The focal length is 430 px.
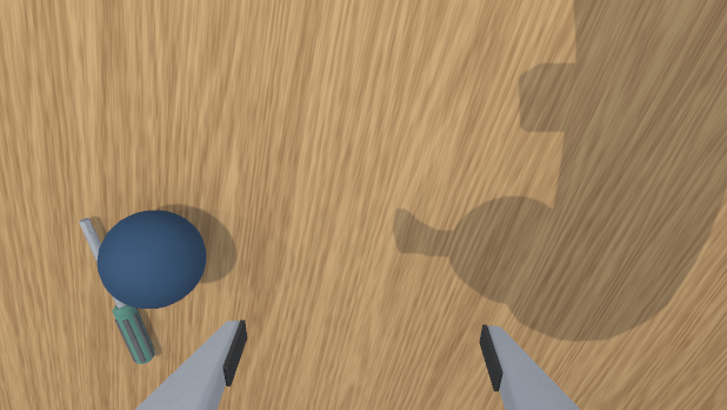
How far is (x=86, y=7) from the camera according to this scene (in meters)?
0.265

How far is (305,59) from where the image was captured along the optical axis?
0.277m

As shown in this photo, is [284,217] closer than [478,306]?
Yes

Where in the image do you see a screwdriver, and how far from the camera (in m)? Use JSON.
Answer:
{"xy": [122, 312], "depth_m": 0.355}

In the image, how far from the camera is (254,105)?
0.291m

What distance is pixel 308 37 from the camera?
0.889ft

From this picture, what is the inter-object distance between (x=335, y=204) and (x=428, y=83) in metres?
0.111

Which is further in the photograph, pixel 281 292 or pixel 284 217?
pixel 281 292

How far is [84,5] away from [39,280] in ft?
0.767

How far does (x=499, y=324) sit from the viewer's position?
0.376 meters

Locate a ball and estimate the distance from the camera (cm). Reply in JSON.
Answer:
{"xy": [152, 259], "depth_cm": 27.6}

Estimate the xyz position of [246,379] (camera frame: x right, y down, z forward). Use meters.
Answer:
(-0.112, 0.168, 0.412)

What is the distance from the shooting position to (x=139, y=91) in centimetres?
28.8

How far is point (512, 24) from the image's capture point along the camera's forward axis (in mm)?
266

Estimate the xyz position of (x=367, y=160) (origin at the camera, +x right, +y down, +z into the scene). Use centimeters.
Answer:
(0.3, -3.2, 30.8)

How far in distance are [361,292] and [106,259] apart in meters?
0.189

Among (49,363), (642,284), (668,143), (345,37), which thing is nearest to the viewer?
(345,37)

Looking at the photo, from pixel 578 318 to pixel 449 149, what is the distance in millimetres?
198

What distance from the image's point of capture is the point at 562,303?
1.195 feet
